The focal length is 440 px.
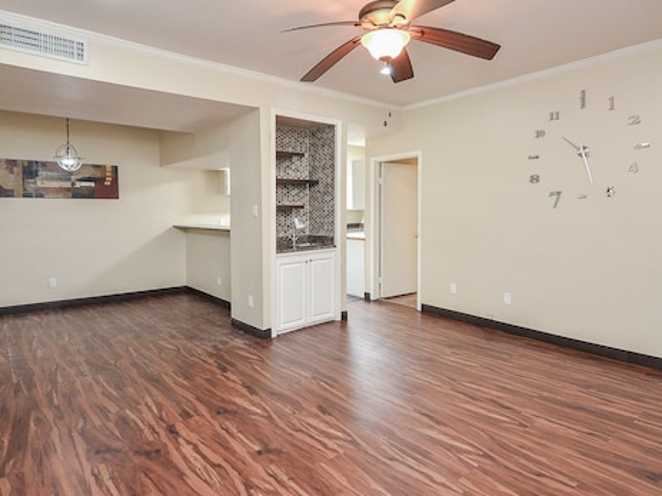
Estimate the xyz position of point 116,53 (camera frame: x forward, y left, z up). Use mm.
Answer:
(3511, 1698, 1546)

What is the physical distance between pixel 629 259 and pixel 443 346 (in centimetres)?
180

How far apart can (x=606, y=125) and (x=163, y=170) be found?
5.87 m

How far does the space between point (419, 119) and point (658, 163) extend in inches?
107

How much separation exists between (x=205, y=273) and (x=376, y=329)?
301cm

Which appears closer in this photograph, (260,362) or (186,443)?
(186,443)

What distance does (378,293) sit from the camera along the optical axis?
6.26 metres

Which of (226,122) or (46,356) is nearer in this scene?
(46,356)

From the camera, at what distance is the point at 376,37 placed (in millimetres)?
2396

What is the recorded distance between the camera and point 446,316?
530 centimetres

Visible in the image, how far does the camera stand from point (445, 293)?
5.31 meters

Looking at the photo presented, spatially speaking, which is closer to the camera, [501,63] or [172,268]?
[501,63]

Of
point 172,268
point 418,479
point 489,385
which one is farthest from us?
point 172,268

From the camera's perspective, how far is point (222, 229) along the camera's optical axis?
5847 mm

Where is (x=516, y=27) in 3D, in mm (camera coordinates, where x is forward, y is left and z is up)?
(3192, -1388, 1640)

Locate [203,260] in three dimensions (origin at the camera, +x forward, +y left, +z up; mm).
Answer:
(6639, 1900, -191)

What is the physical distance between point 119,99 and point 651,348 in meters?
5.12

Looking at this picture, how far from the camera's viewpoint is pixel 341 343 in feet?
14.3

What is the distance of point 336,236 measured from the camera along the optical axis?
514 cm

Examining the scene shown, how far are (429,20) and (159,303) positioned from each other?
513cm

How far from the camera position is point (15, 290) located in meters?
5.72

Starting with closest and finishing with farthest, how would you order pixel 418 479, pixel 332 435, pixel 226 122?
pixel 418 479, pixel 332 435, pixel 226 122

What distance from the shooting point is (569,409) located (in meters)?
2.90
